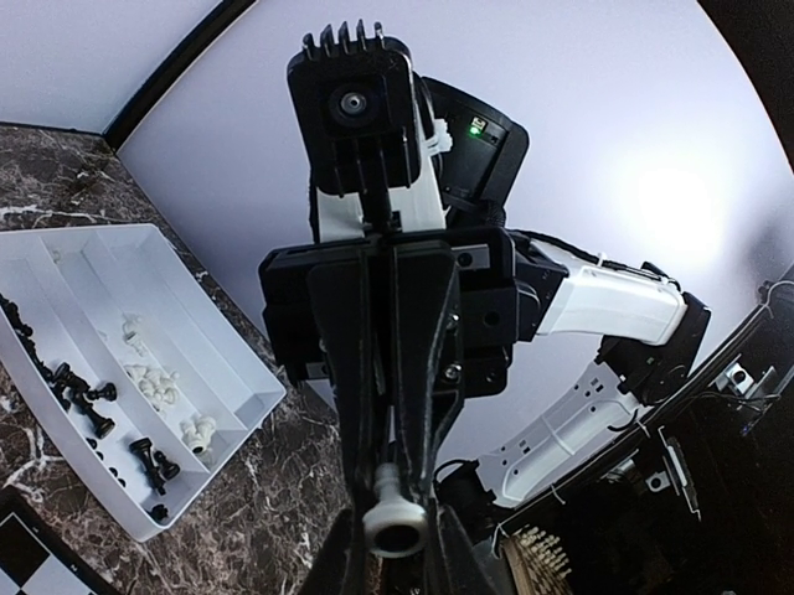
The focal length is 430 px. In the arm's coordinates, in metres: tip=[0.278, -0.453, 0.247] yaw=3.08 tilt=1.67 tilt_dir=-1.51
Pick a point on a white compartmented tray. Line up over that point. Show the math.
White compartmented tray: at (78, 319)
Where the gripper would land: (396, 525)
Offset right in the picture ≈ -0.166 m
Offset up in the picture ≈ 0.199 m
Picture right, in the arm's axes = (cos(yaw), sin(yaw)) = (cos(3.08), sin(3.08)) = (-0.998, 0.062)
Picture up, in the arm's axes = (-sin(yaw), cos(yaw)) = (-0.062, -0.998)
Move = offset right · picture right + offset up · picture up = -0.166 · (-0.998, 0.062) + 0.199 · (-0.062, -0.998) = (0.153, -0.209) m
Goal = tip + move = (0.278, -0.453) + (0.153, -0.209) = (0.431, -0.662) m
Distance to move = √(0.153² + (-0.209)²) = 0.259 m
Lined up before the move (within 0.02 m)? 0.259 ≥ 0.02, so no
